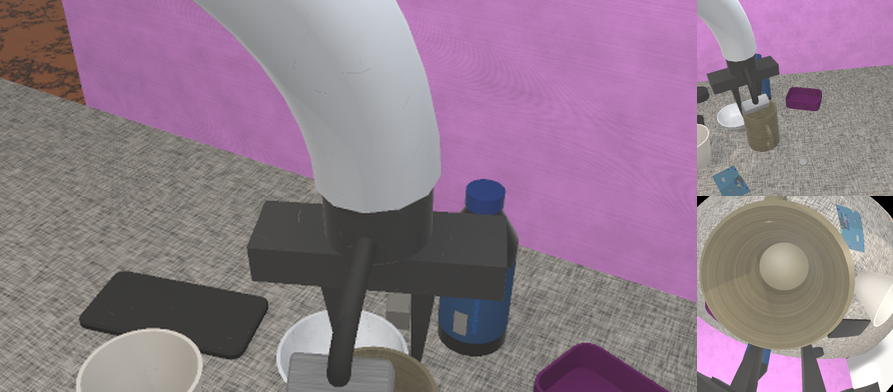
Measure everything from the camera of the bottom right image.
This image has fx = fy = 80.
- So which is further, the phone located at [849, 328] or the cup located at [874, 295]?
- The phone.
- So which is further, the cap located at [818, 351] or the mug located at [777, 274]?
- The cap.
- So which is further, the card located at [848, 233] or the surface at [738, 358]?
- The surface at [738, 358].
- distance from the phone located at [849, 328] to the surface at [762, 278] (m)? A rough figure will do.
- 0.25 m.
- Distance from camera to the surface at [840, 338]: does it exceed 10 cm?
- Yes.
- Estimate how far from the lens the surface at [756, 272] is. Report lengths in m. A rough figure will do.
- 0.11 m.
